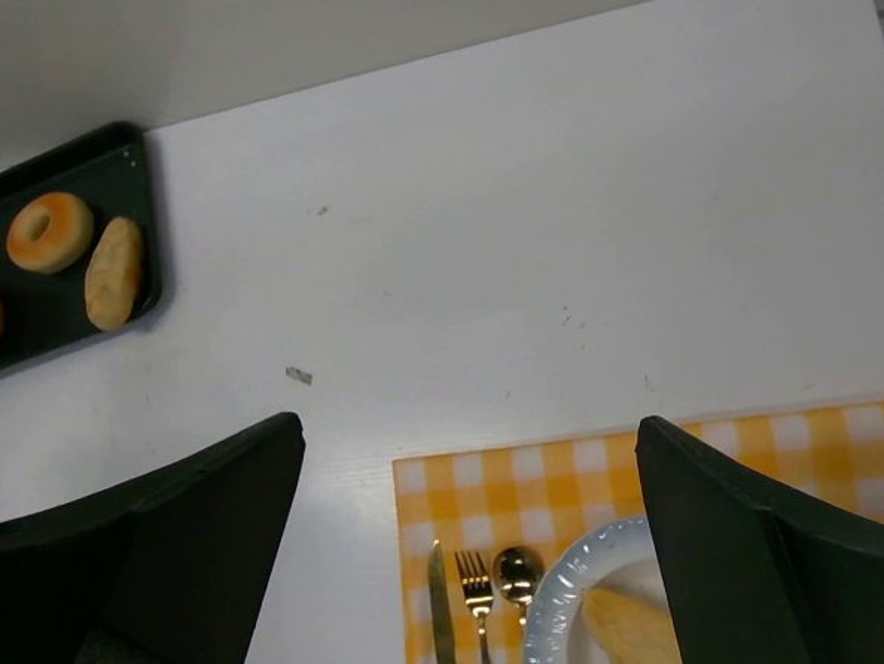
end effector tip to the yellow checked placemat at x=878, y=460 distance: 39 centimeters
